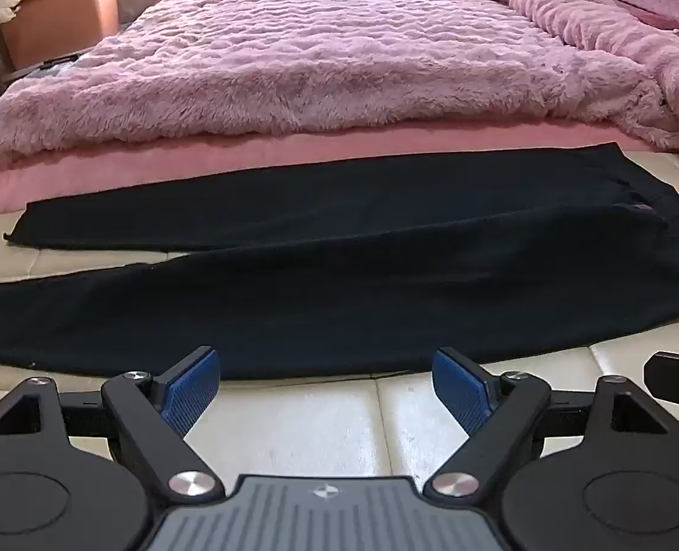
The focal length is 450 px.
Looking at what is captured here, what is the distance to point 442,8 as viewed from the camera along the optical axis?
3.695 feet

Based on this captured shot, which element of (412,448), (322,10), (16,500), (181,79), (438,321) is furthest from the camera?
(322,10)

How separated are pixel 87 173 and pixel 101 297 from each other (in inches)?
10.84

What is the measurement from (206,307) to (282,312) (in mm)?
73

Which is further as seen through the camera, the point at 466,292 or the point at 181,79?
the point at 181,79

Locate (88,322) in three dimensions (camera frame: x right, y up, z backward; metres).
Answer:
(-0.244, -0.050, -0.387)

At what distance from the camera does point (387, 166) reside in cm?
56.3

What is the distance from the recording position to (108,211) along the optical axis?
0.52m

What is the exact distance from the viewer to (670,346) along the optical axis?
340mm

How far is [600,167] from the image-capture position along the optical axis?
550 millimetres

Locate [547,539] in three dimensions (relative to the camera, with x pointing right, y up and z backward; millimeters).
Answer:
(28, -36, -48)

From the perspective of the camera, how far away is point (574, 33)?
2.743 feet

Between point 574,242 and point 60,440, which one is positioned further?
point 574,242

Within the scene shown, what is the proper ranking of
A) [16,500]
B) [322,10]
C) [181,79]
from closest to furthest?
[16,500], [181,79], [322,10]

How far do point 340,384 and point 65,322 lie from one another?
279 mm

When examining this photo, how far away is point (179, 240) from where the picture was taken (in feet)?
1.55

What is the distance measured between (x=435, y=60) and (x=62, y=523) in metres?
0.70

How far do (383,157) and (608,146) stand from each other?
36.0 centimetres

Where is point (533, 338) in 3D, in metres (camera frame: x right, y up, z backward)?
(0.168, -0.056, -0.361)

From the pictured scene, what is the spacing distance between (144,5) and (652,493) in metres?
2.42

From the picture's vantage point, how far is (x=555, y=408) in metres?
0.09

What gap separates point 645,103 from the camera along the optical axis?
1.973 feet

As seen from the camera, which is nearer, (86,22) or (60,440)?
(60,440)
